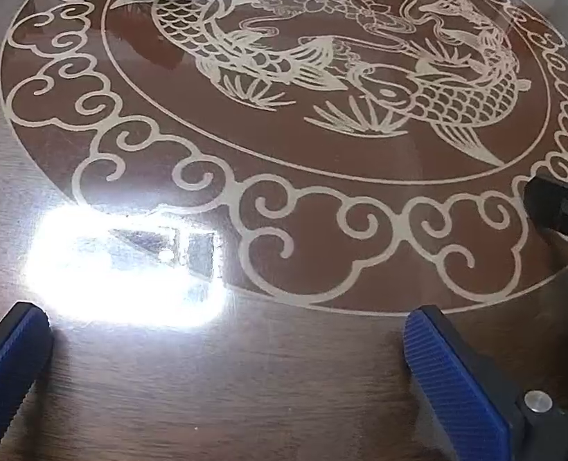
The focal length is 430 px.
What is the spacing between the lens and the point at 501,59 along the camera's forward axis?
212 mm

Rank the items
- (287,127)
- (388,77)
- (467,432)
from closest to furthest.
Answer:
1. (467,432)
2. (287,127)
3. (388,77)

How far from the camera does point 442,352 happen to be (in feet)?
0.310

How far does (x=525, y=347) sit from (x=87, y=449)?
0.139 meters

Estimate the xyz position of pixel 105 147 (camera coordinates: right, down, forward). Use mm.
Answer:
(-65, -30, 143)

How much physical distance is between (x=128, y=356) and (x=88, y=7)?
0.607 feet

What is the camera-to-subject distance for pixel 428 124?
171 mm

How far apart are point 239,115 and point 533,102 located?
0.524 feet

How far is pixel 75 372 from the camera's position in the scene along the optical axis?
0.104m

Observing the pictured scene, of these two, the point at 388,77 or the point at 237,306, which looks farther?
the point at 388,77

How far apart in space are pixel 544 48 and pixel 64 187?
0.969 feet

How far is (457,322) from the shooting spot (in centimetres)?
12.8

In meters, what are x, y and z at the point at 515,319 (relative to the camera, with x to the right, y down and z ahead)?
(0.081, 0.032, 0.131)

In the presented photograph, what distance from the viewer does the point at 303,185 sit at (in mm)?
146

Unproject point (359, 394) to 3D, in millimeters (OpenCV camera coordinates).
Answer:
(22, 46, 114)

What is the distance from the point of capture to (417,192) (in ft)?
0.499

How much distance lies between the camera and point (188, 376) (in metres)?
0.110

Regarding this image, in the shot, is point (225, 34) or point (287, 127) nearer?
point (287, 127)

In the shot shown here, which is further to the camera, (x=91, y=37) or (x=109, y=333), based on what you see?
(x=91, y=37)

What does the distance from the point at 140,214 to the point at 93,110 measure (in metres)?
0.055

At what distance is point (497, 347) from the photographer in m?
0.126

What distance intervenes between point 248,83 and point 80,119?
71 mm

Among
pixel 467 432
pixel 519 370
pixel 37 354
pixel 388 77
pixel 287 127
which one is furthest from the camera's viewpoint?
pixel 388 77
